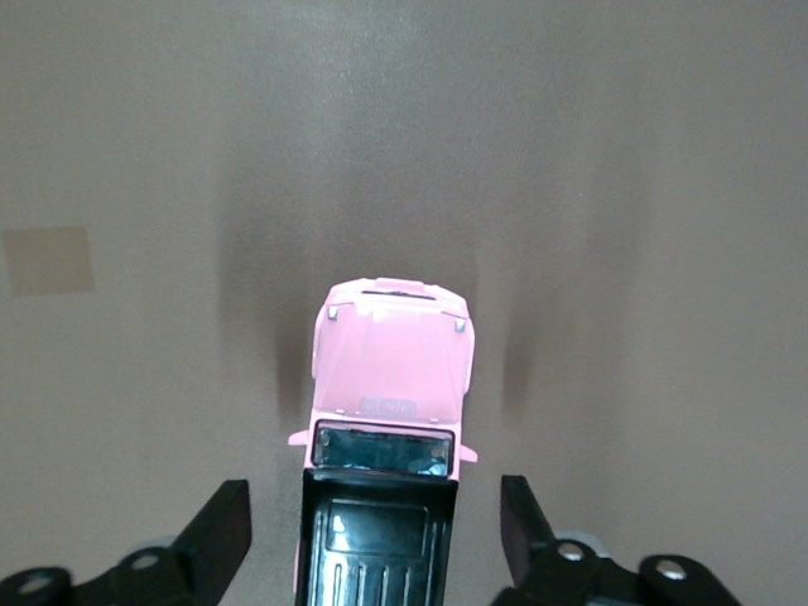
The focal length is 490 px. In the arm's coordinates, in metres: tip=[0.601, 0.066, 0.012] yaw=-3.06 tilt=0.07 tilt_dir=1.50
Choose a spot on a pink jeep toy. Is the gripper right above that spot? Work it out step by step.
Pink jeep toy: pixel (390, 360)
Spot straight below the gripper: (377, 493)
Gap right in the picture ~ 0.006 m
Gap up in the picture ~ 0.049 m
Picture right, in the arm's axes = (cos(yaw), sin(yaw)) = (cos(-3.06), sin(-3.06)) = (-0.997, -0.082)
Picture up, in the arm's axes = (-sin(yaw), cos(yaw)) = (0.082, -0.997)
Move = gap right * picture right + gap up * picture up = 0.006 * (-0.997, -0.082) + 0.049 * (0.082, -0.997) = (-0.002, -0.049) m
Target = tip + move = (0.601, 0.066) + (-0.002, -0.049) = (0.599, 0.017) m
Distance to move = sqrt((-0.002)**2 + (-0.049)**2) = 0.049 m
Lined up (within 0.02 m)? 0.049 >= 0.02, so no
